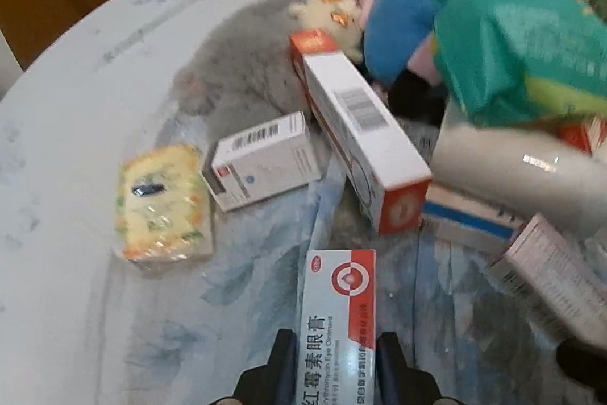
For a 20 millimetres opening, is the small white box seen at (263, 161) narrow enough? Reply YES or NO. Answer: NO
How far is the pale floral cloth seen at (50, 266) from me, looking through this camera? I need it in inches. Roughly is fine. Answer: 8 inches
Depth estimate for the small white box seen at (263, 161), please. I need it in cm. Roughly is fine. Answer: 18 centimetres
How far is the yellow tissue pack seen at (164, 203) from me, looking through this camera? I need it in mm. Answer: 188 millimetres
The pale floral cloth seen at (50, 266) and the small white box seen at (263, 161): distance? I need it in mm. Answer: 181 millimetres
